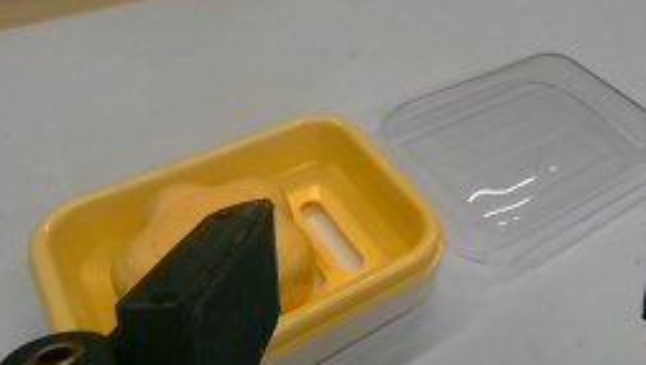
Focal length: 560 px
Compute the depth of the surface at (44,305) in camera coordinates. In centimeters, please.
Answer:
Approximately 18.8 cm.
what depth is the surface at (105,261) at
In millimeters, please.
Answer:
Approximately 225 mm.
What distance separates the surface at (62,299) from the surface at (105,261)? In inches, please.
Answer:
Approximately 1.5 in.
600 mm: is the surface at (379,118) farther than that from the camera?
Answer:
Nope.
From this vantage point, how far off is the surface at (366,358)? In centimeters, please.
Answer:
Approximately 20.3 cm.
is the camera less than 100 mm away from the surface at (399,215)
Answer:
Nope.
